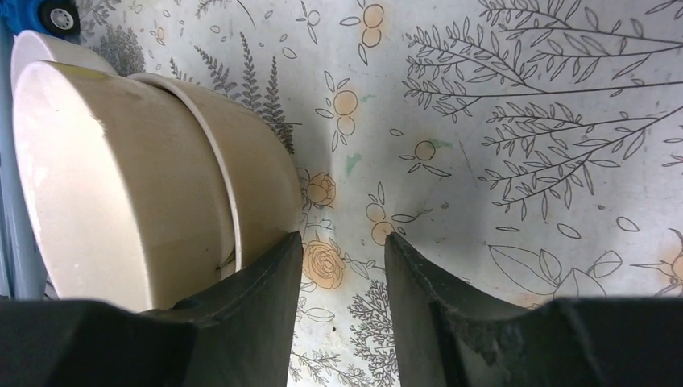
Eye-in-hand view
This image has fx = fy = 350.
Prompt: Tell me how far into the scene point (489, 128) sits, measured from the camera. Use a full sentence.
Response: The range from the camera to point (489, 128) is 12.3 centimeters.

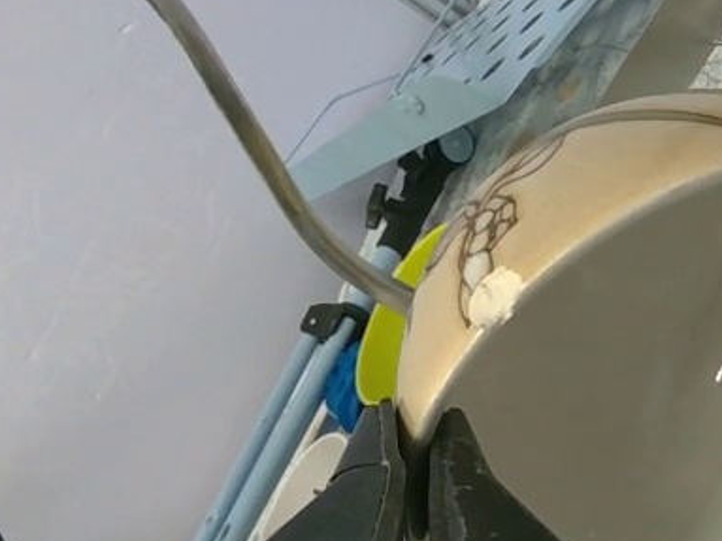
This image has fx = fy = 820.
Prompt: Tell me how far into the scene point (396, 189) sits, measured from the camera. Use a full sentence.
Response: The range from the camera to point (396, 189) is 76.1 centimeters.

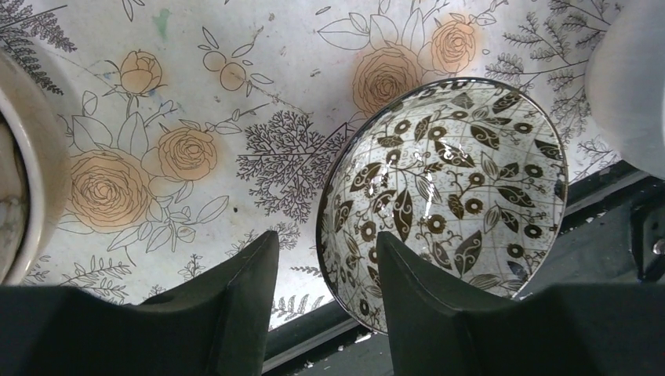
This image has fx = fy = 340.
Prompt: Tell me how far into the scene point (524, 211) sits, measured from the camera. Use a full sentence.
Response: The range from the camera to point (524, 211) is 16.7 centimeters.

